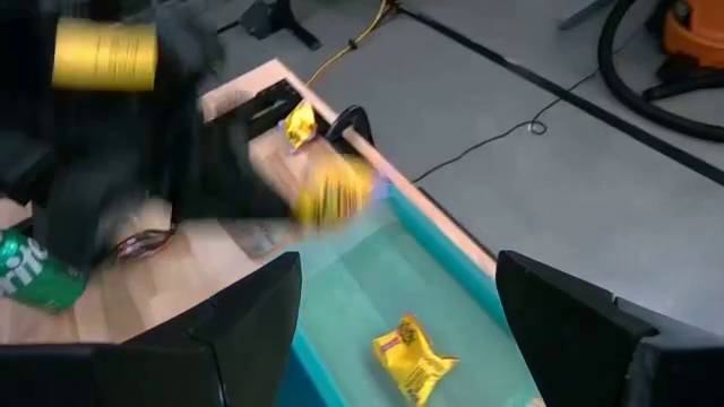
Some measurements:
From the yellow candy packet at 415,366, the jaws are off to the left as seen in the photo.
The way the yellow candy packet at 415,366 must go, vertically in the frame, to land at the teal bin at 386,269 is up.
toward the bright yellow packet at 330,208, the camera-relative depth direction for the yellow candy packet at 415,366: closer
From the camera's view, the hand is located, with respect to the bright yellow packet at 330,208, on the right.
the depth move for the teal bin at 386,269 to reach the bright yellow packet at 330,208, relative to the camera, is closer
